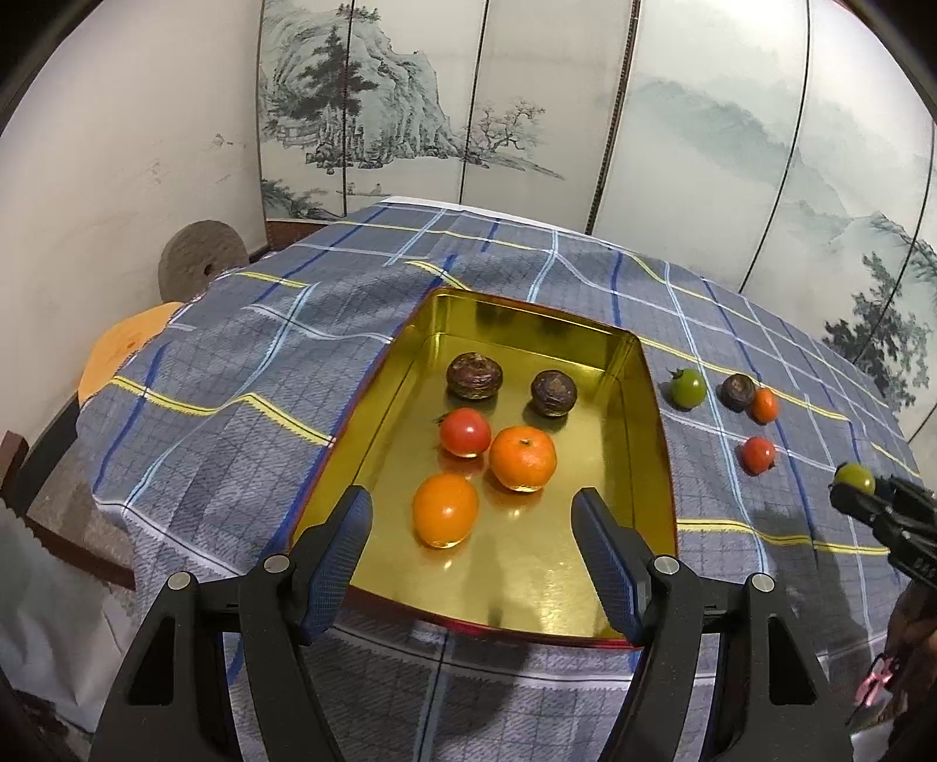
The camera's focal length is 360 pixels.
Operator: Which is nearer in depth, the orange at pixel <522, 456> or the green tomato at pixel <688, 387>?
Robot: The orange
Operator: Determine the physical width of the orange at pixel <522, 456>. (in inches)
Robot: About 1.5 inches
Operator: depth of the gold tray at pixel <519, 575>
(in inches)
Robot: About 7.0 inches
